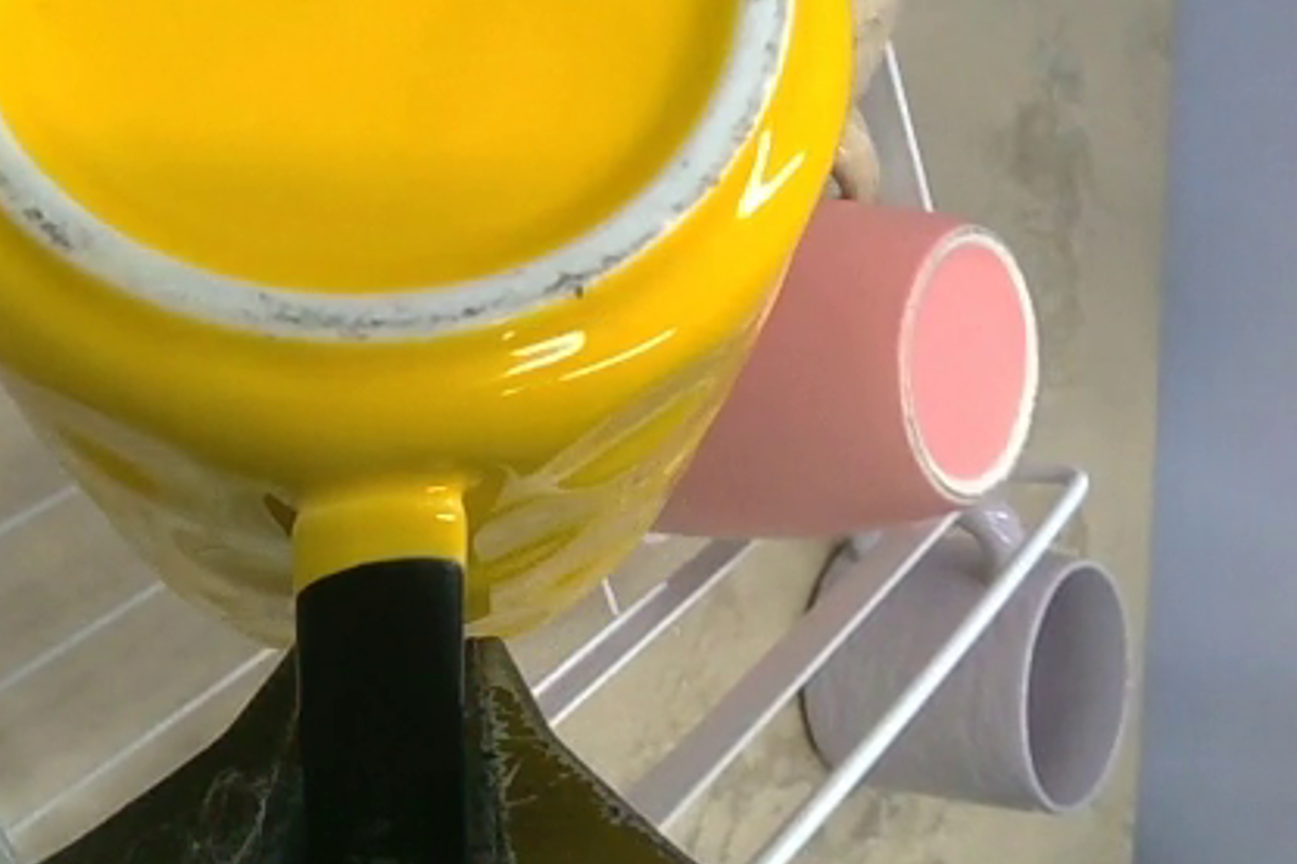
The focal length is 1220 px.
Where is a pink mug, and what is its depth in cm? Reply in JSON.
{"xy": [877, 410], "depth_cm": 23.7}
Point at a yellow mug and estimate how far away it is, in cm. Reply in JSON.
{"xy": [356, 73], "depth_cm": 9.4}
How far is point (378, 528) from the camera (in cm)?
9.2
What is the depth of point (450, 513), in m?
0.094
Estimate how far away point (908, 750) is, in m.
0.436
